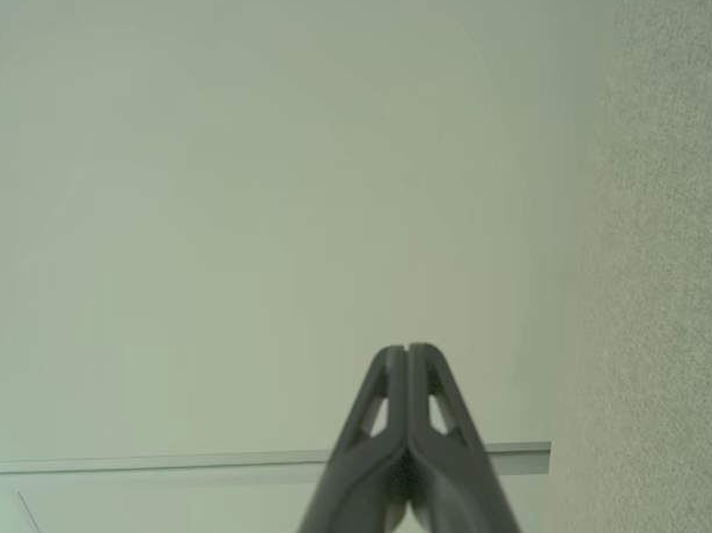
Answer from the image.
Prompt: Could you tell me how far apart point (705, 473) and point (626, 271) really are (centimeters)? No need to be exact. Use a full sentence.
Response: A straight line from point (705, 473) to point (626, 271) would be 11 cm long.

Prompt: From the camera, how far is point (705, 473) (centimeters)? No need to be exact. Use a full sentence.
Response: Measured from the camera, point (705, 473) is 21 cm away.

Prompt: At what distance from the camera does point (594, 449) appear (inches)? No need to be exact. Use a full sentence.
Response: The distance from the camera to point (594, 449) is 13 in.

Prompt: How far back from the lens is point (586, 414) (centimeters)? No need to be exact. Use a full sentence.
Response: The depth of point (586, 414) is 34 cm.

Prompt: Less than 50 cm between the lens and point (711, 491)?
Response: Yes.

